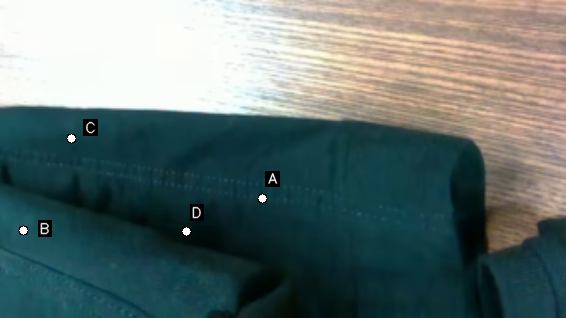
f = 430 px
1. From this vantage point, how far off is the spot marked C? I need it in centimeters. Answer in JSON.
{"estimate_cm": 23.0}
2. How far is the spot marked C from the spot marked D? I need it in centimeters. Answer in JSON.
{"estimate_cm": 8.7}
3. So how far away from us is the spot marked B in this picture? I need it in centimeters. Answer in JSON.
{"estimate_cm": 22.4}
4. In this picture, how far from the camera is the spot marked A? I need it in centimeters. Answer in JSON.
{"estimate_cm": 19.5}
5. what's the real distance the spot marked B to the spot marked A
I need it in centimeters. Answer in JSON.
{"estimate_cm": 13.9}
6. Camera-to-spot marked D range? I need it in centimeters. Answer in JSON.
{"estimate_cm": 20.9}
